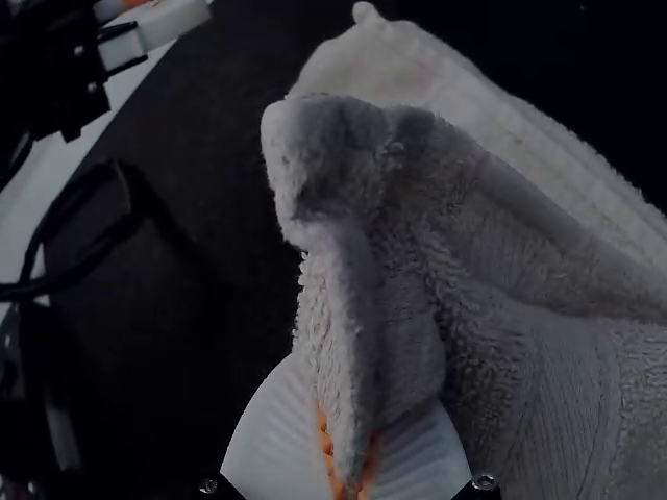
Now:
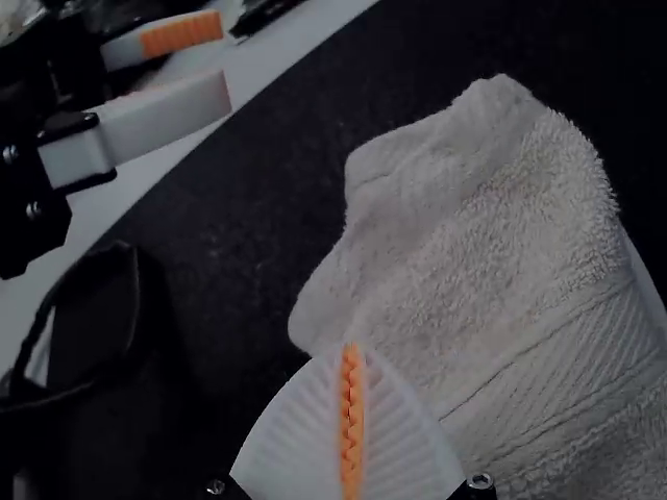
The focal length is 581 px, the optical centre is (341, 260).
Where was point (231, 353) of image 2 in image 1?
[211, 192]
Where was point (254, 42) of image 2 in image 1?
out of view
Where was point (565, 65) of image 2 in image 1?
out of view
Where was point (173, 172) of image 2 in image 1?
[127, 103]
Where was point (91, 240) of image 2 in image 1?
[62, 180]
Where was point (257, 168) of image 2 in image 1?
[200, 74]
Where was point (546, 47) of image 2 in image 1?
out of view
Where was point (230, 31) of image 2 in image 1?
out of view
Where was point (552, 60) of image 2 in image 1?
out of view
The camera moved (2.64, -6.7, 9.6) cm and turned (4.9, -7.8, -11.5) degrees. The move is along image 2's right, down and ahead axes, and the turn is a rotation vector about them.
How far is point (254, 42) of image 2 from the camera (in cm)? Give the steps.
Same point in image 1: out of view, so can't triangulate
Estimated depth ≈ 48.3 cm
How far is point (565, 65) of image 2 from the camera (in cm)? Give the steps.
Same point in image 1: out of view, so can't triangulate
Estimated depth ≈ 23.2 cm
